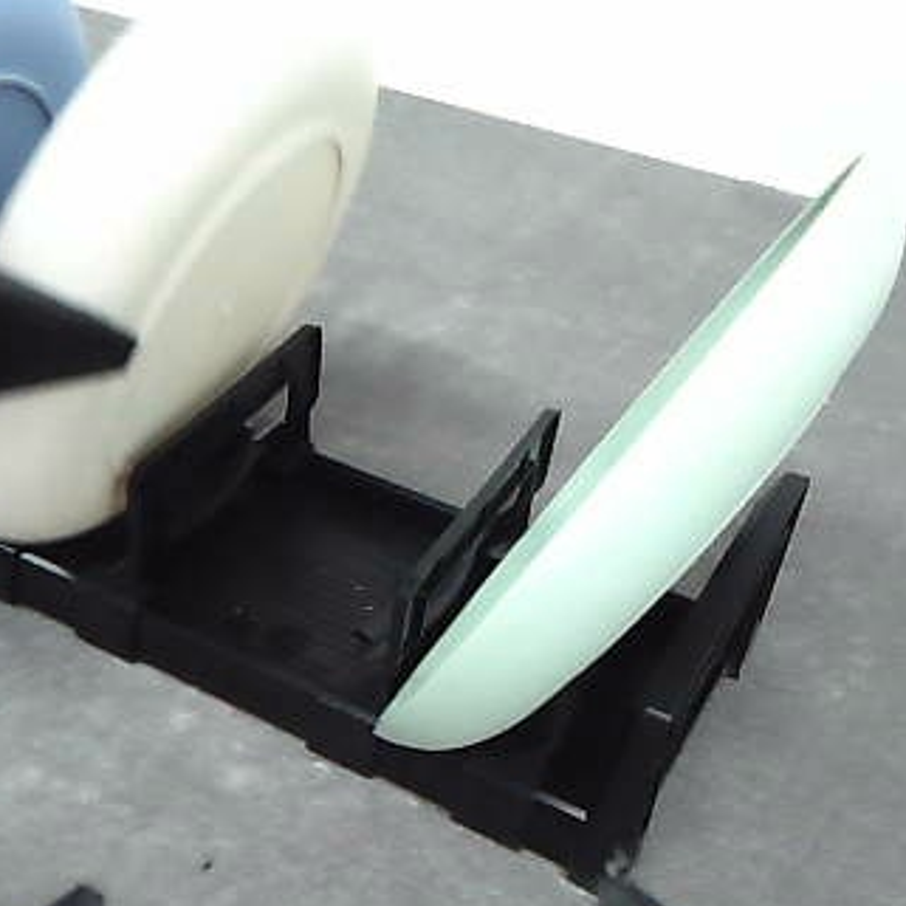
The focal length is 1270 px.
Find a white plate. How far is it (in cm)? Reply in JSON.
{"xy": [695, 447], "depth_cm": 25.8}
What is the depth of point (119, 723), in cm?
40.6
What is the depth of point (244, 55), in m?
0.312
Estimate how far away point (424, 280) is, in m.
0.613
